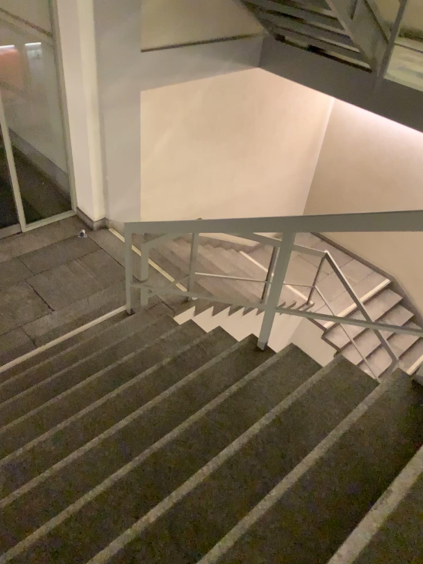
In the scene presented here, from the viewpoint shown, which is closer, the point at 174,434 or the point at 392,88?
the point at 174,434

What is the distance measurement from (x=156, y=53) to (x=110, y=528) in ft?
13.9

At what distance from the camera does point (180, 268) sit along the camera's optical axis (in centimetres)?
434

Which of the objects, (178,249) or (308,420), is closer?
(308,420)

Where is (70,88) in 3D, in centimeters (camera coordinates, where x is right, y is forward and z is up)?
(-131, 434, 175)

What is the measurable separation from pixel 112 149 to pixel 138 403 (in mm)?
3086

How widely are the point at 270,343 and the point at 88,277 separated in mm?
2568

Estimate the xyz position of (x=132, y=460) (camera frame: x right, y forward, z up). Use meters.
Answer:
(-0.36, 2.13, -0.84)

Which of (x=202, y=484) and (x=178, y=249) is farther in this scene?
(x=178, y=249)

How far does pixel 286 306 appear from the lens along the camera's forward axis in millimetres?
2578

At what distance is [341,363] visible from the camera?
240cm

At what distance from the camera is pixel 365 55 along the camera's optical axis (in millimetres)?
4328

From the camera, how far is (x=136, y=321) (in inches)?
153

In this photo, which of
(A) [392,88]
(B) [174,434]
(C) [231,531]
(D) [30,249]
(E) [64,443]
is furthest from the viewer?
(D) [30,249]

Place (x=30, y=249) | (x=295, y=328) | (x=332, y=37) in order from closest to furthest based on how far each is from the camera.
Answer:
(x=295, y=328)
(x=332, y=37)
(x=30, y=249)

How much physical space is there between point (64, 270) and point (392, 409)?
3.55m

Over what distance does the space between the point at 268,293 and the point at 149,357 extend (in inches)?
42.1

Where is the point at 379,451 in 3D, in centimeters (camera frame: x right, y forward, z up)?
(67, 184, -70)

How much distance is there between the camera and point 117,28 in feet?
13.5

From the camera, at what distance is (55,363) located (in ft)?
11.2

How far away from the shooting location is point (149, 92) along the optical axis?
4.75m

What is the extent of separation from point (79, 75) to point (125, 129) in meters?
0.67

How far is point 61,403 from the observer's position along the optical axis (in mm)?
2797
